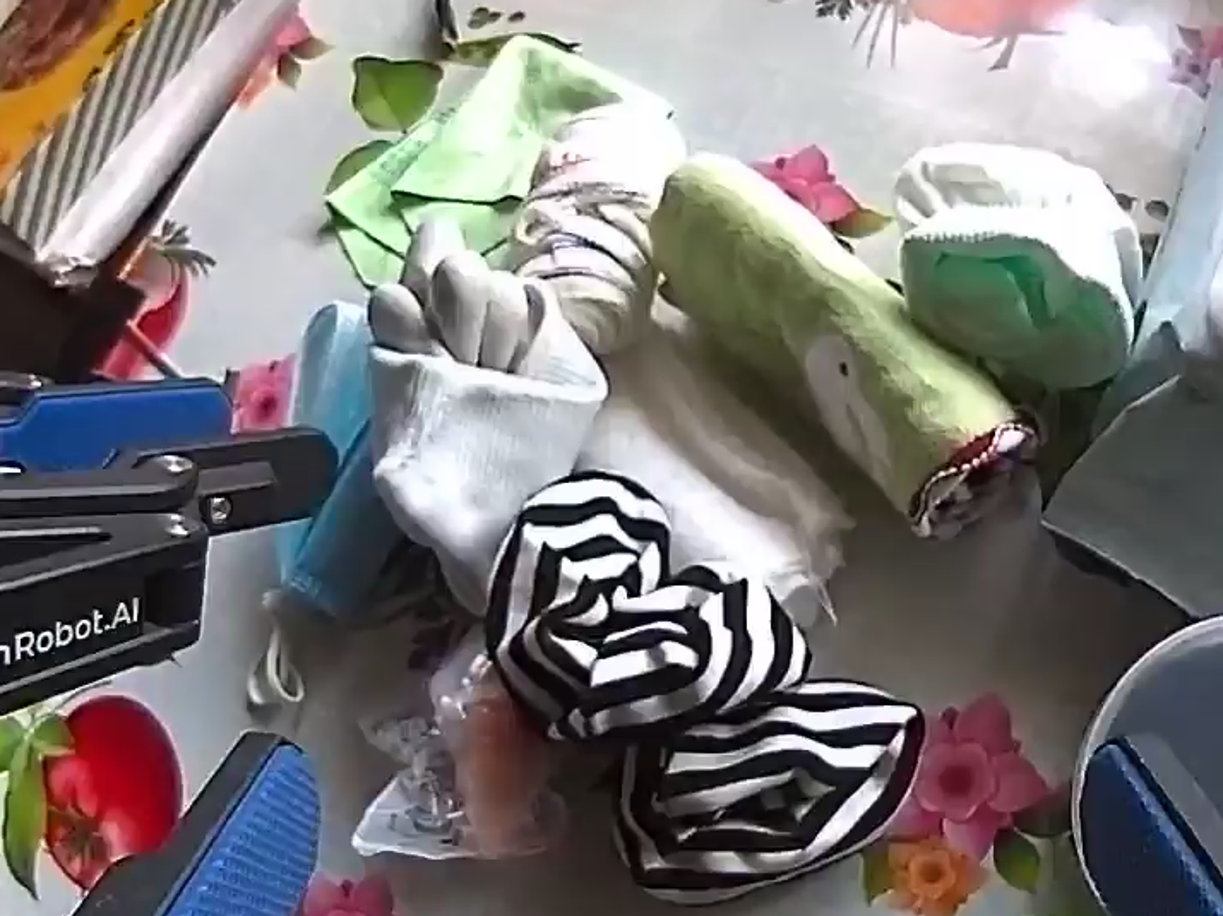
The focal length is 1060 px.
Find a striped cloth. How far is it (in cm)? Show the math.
Pixel: (754, 771)
Edge pixels: (495, 569), (847, 852)
Apparent size = √((847 - 495)² + (852 - 569)²) = 452 px
Physical size ≈ 10.4 cm
Distance from the camera = focal length × physical size / apparent size = 1060 × 10.4 / 452 = 24.4 cm
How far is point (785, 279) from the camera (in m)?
0.250
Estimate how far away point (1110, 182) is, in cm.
30.0
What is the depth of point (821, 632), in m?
0.268
